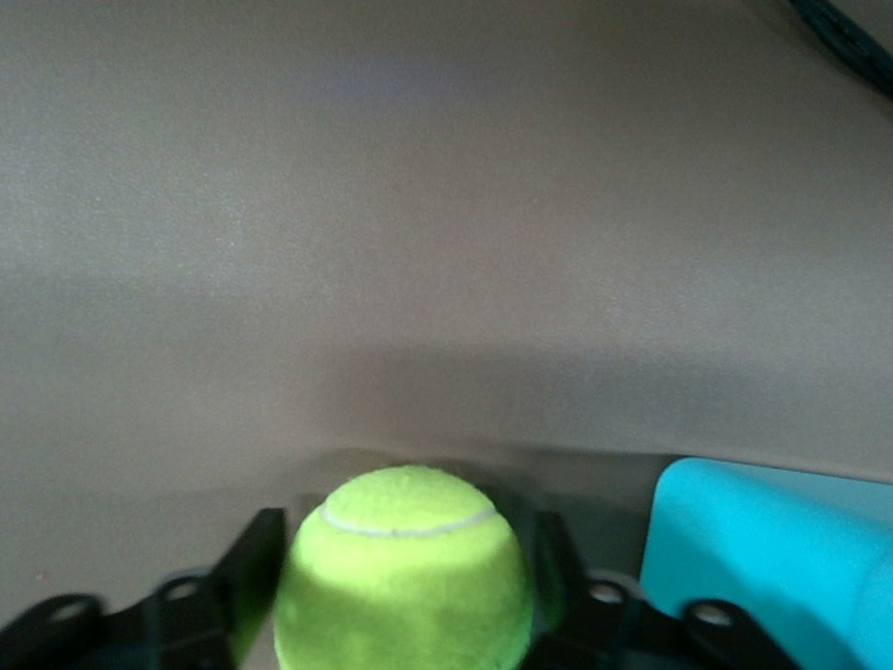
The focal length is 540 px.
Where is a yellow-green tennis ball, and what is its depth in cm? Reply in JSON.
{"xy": [405, 572], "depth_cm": 12.7}
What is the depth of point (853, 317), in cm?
18.4
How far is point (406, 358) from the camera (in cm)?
16.8
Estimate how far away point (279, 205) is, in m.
0.16
